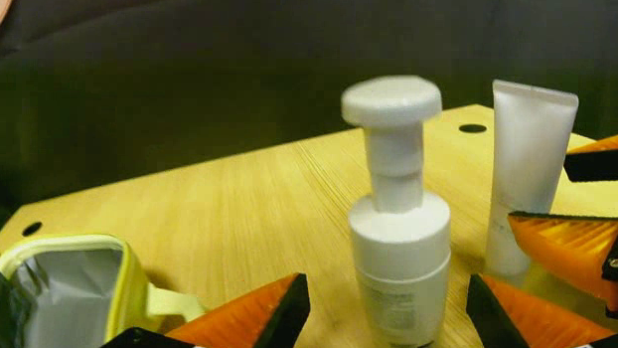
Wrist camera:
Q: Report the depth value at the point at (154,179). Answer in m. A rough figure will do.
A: The depth is 0.57 metres.
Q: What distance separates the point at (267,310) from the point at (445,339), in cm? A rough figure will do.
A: It comes to 16 centimetres.
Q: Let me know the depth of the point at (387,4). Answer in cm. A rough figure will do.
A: 50 centimetres, roughly.
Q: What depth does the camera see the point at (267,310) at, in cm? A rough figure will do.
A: Looks like 12 centimetres.
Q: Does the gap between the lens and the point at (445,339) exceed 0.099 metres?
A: Yes.
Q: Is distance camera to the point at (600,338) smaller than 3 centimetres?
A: No.
